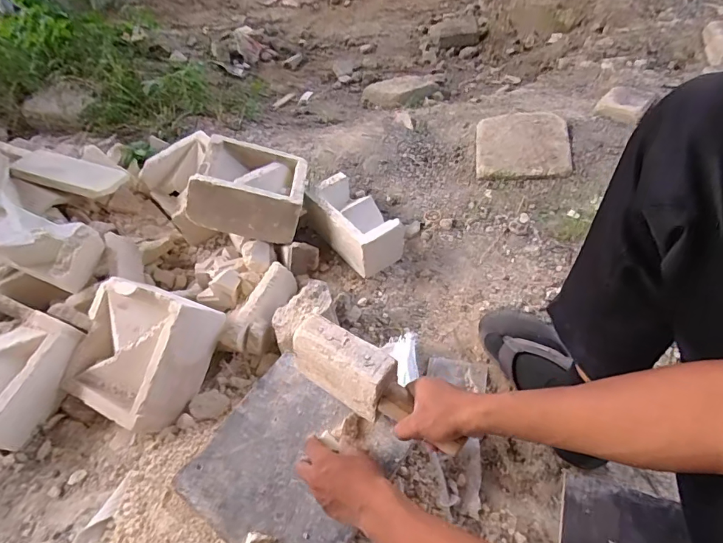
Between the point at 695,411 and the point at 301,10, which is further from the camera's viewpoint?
the point at 301,10

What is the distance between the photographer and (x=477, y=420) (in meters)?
0.474

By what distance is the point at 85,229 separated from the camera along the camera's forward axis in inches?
31.21

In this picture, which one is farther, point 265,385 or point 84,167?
point 84,167

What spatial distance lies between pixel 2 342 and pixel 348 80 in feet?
4.778

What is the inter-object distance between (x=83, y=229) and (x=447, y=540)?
754 mm

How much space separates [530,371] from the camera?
64.2cm

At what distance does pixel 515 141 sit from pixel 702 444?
2.598ft

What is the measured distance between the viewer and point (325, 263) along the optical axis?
94.4 centimetres

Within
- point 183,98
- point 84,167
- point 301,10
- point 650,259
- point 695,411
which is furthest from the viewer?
point 301,10

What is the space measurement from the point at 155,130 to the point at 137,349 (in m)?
0.739

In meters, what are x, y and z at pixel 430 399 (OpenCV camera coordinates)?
(0.082, 0.151, 0.519)

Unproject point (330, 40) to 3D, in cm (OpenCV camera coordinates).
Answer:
(-13.3, -102.5, 203.0)

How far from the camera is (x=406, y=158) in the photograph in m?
1.108

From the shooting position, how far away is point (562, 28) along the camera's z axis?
155.1cm

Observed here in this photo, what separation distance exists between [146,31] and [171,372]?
174.4cm

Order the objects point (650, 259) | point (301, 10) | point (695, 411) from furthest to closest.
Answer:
point (301, 10)
point (650, 259)
point (695, 411)

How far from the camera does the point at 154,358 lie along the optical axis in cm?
69.3

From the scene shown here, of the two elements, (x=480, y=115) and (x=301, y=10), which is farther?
(x=301, y=10)

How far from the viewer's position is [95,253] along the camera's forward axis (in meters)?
0.823

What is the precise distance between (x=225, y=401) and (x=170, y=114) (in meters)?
0.892

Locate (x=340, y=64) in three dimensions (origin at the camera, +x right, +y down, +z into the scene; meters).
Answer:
(-0.084, -0.855, 1.884)

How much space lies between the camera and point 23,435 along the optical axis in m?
0.707
